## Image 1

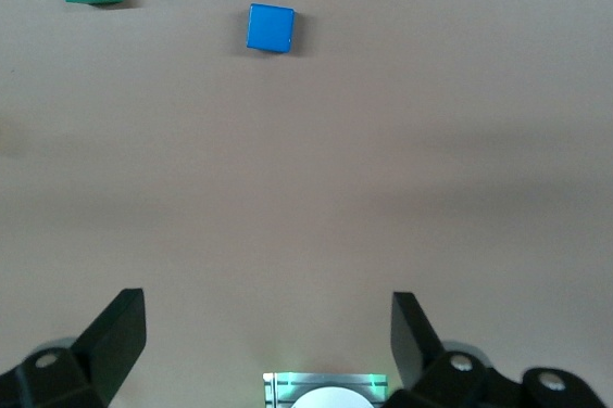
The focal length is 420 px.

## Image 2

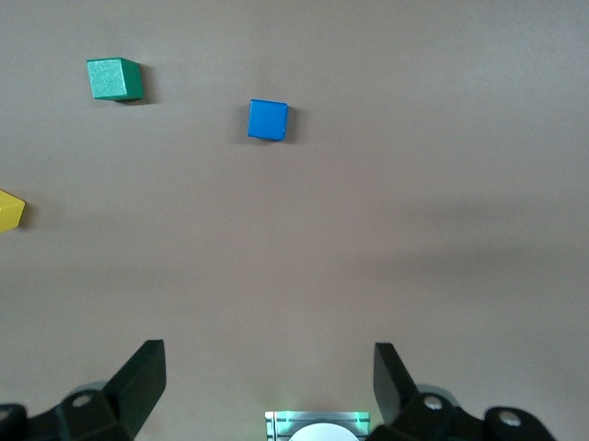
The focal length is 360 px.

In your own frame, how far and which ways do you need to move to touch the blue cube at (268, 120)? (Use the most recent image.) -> Left 25 mm / up 159 mm / forward 340 mm.
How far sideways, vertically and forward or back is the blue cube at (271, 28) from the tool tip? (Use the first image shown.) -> Left 20 mm / up 160 mm / forward 339 mm.
